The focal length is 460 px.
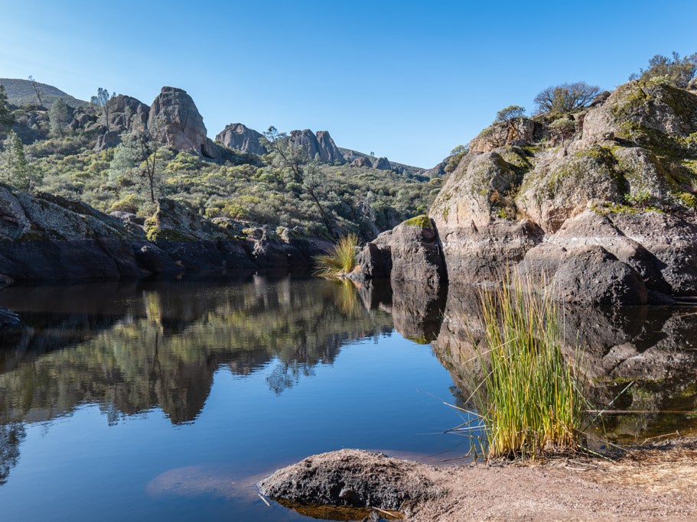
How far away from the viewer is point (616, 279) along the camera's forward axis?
1123 centimetres

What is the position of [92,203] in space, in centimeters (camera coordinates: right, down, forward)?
(-2294, -515, 4205)

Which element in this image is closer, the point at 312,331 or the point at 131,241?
the point at 312,331

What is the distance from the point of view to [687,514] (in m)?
2.42

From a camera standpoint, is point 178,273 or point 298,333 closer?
point 298,333

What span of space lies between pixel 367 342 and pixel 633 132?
501 inches

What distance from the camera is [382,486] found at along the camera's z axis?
3278mm

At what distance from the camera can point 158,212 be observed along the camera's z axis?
31402 millimetres

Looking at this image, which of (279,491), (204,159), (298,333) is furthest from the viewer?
(204,159)

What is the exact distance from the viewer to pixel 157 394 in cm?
617

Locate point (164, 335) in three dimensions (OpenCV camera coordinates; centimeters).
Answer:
(-394, 159, 1002)

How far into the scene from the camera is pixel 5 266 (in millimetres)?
22500

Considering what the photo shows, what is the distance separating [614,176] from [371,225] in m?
39.9

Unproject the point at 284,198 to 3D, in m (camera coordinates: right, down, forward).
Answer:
(-6.82, -6.67, 49.44)

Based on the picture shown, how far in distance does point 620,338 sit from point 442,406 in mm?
4431

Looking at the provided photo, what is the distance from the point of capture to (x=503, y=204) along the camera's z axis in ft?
54.4

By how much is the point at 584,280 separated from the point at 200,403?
988cm

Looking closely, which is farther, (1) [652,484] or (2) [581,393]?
(2) [581,393]

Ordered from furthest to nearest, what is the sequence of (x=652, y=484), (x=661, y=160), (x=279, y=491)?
(x=661, y=160)
(x=279, y=491)
(x=652, y=484)

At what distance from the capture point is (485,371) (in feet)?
12.2

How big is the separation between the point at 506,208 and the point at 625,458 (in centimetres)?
1386

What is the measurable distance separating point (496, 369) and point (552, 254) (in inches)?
427

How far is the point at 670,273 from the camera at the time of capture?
37.3 ft
